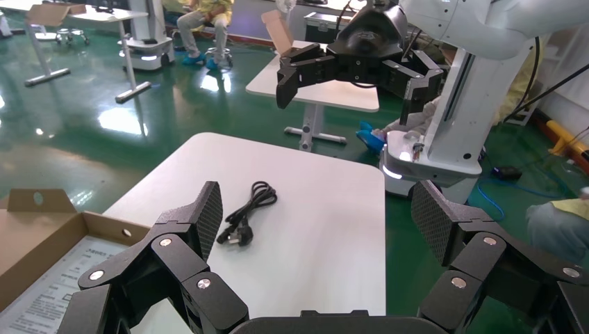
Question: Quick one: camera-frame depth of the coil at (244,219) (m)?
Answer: Around 0.660 m.

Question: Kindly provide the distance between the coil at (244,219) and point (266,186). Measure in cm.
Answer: approx 13.4 cm

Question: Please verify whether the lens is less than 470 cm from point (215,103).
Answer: Yes.

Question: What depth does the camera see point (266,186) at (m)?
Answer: 0.769 m, roughly.

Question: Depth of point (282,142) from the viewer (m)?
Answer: 2.546 m.

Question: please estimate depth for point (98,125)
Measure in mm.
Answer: Roughly 2550 mm from the viewpoint.

